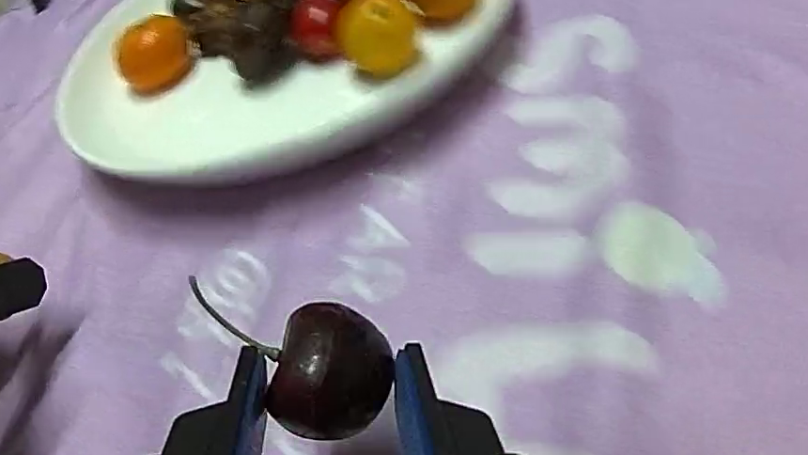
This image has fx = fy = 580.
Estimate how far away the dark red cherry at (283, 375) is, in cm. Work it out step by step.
Real size ≈ 2.4 cm
Endpoints: (276, 419), (295, 310)
Apparent size = √((295 − 276)² + (419 − 310)²) = 111 px
Distance = focal length × real size ÷ apparent size = 580 × 2.4 ÷ 111 = 12.5 cm
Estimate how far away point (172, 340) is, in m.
0.204
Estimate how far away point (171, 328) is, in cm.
20.8
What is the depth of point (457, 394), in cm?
15.9
